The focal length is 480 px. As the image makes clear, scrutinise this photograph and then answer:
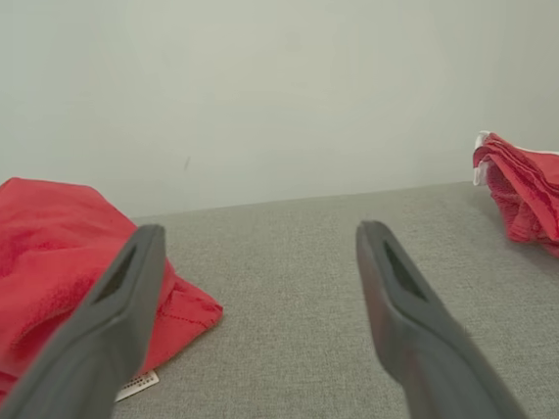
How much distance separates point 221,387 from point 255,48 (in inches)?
17.15

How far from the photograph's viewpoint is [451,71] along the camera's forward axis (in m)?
0.585

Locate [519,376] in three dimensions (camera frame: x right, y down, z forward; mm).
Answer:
(124, 86, 242)

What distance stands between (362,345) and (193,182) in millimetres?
423

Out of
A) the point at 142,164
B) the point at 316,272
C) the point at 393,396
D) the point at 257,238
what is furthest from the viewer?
the point at 142,164

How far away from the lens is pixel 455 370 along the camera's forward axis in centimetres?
7.2

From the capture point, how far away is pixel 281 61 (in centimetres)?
58.4

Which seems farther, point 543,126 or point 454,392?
point 543,126

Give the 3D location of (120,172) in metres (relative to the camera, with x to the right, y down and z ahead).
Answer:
(-0.213, -0.050, 0.639)

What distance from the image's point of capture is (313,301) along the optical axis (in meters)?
0.312

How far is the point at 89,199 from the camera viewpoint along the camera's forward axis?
0.922 feet

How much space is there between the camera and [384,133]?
2.018 feet

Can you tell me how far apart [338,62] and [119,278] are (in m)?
0.536

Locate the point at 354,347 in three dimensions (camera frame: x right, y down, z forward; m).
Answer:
(0.043, 0.078, 0.270)

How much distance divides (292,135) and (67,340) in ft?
1.824

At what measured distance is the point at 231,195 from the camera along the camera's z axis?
648 millimetres

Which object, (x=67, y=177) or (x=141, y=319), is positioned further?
(x=67, y=177)

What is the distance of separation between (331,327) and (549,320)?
0.127 metres

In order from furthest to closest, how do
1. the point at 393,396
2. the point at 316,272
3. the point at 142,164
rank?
1. the point at 142,164
2. the point at 316,272
3. the point at 393,396

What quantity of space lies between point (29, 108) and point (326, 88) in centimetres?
37.7

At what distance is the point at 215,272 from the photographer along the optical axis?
358mm

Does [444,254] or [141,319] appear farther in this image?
[444,254]

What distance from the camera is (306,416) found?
0.232 metres
